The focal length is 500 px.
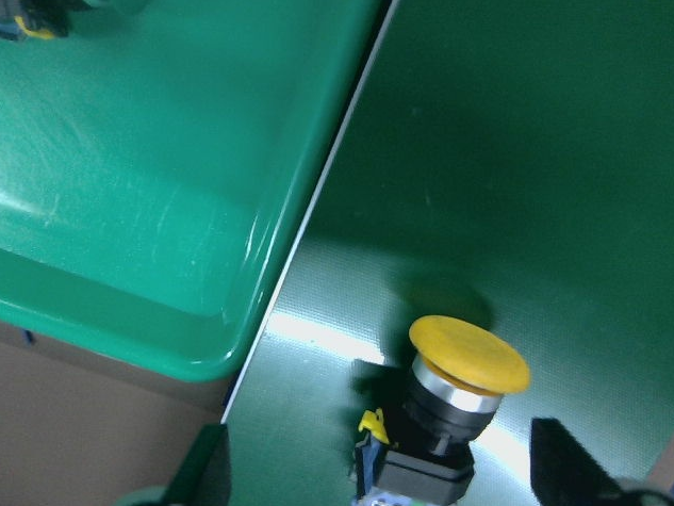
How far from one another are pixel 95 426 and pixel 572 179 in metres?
0.245

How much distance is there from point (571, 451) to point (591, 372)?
6.0 cm

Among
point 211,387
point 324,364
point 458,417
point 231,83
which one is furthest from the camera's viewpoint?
point 211,387

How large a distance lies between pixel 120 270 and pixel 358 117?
0.462 ft

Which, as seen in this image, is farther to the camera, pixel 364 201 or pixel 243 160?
pixel 243 160

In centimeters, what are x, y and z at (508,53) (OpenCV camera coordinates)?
(5.3, -6.1, 15.1)

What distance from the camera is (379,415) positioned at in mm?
162

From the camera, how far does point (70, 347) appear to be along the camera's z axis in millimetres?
241

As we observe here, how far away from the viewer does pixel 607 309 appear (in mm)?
168

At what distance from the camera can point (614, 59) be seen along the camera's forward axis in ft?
0.497

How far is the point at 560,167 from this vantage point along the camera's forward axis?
0.158m

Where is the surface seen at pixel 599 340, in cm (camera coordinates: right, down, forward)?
(9.1, 3.0, 17.0)

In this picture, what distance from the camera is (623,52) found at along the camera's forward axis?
15.1 cm

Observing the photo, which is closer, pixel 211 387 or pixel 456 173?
pixel 456 173

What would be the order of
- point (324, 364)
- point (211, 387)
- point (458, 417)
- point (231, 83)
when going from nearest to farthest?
1. point (458, 417)
2. point (324, 364)
3. point (231, 83)
4. point (211, 387)

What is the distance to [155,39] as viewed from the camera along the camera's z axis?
207 millimetres

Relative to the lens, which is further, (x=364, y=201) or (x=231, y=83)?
(x=231, y=83)

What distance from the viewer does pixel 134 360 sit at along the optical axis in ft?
0.715

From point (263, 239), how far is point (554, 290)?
11.7 centimetres

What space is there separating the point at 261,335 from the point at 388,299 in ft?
0.149

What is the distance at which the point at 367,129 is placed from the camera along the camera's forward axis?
155 millimetres

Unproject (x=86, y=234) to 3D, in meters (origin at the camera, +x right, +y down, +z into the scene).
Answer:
(-0.114, -0.008, 0.227)

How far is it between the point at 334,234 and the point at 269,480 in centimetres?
9.6
